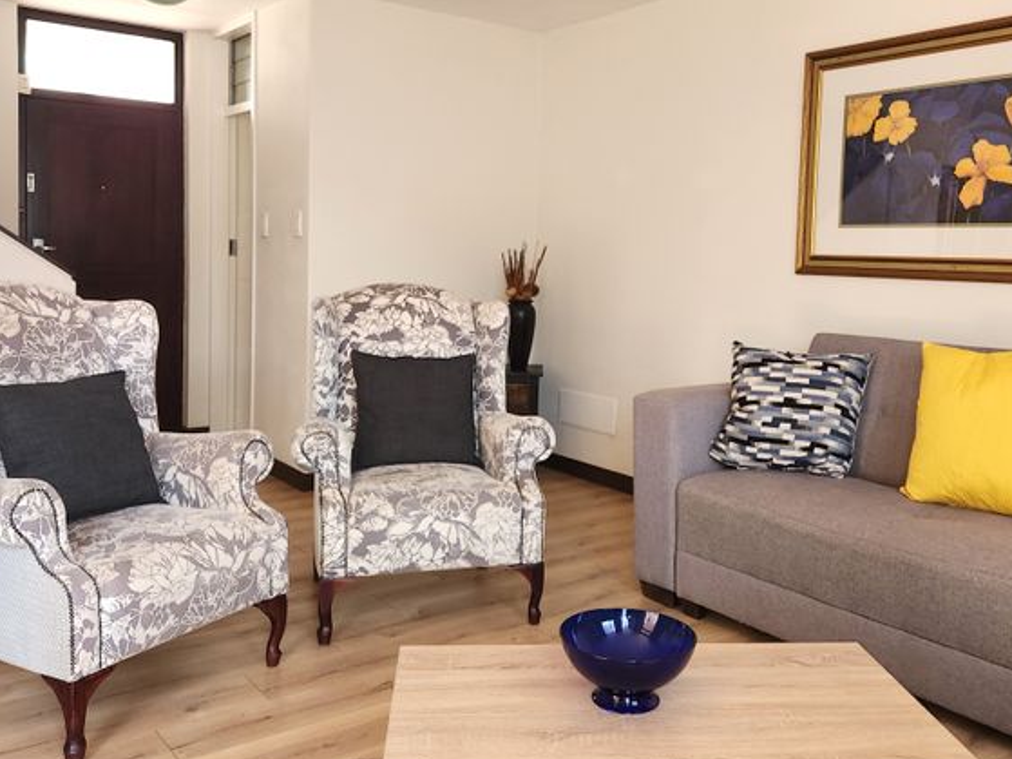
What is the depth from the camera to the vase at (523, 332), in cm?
516.6
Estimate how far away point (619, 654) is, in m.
1.716
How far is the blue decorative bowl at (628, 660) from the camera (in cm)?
177.8
